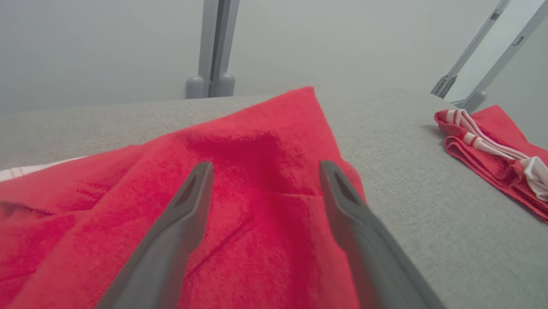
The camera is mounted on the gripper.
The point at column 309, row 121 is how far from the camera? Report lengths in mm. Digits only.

132

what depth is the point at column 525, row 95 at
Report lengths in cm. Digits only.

88.5

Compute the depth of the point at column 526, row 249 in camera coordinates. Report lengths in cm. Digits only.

24.0

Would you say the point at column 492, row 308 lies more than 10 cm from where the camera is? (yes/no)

Yes.

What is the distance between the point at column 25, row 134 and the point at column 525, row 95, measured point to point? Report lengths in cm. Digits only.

127.0

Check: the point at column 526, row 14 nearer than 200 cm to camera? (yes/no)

Yes.

